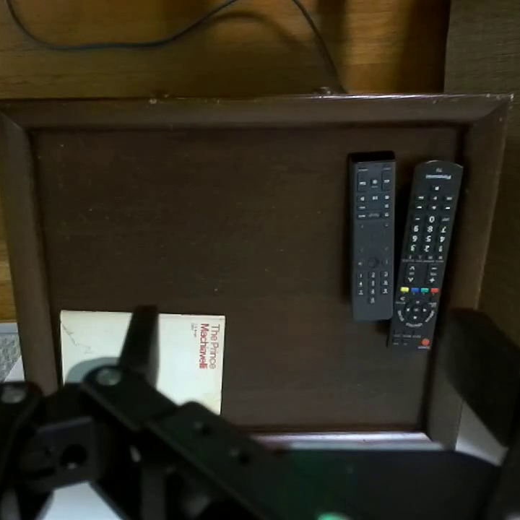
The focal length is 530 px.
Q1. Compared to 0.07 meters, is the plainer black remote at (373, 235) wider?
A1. No.

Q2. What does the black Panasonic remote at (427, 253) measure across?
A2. Approx. 0.050 meters.

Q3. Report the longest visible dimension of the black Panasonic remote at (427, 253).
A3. Approx. 0.204 meters.

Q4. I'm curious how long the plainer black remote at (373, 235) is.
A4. Approx. 0.181 meters.

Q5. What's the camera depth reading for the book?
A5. Approx. 0.622 meters.

